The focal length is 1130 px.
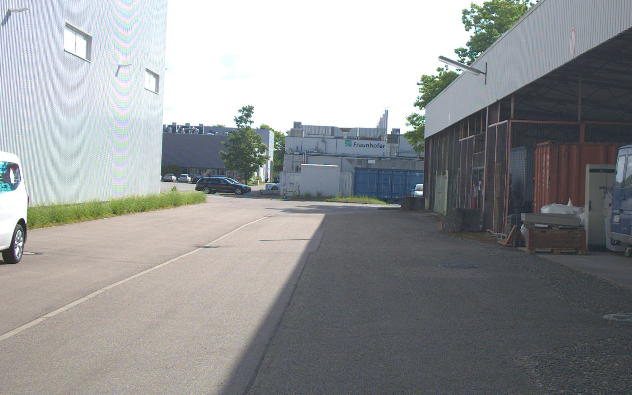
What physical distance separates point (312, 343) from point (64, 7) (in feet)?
97.8

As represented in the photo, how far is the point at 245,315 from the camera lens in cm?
1261

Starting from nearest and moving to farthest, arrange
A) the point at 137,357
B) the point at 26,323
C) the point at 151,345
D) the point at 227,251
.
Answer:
the point at 137,357
the point at 151,345
the point at 26,323
the point at 227,251

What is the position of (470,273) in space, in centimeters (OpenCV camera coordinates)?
(264, 133, 1900)

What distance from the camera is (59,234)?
85.1 ft

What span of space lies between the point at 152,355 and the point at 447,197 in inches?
1809

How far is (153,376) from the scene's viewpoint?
8.70 m

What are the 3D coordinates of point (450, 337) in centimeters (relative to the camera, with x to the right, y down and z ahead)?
(134, 140, 1105)

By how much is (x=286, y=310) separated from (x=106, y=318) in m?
2.13

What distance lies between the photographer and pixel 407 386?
839 cm

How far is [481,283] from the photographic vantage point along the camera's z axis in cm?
1700

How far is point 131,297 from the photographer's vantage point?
14.4 metres

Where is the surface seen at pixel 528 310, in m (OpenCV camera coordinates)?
(2.59, 1.40, 13.64)

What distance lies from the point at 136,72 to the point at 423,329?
134 feet

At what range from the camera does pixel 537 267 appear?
2054 centimetres

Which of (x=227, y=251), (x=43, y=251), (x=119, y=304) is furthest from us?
(x=227, y=251)

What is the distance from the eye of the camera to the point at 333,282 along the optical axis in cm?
1663

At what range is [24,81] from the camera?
33.9 metres

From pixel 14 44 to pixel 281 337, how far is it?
24.2 metres

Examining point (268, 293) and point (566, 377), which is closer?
point (566, 377)

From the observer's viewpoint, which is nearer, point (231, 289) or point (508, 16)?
point (231, 289)

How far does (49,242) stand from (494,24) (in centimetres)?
5408

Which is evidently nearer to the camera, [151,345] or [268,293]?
[151,345]
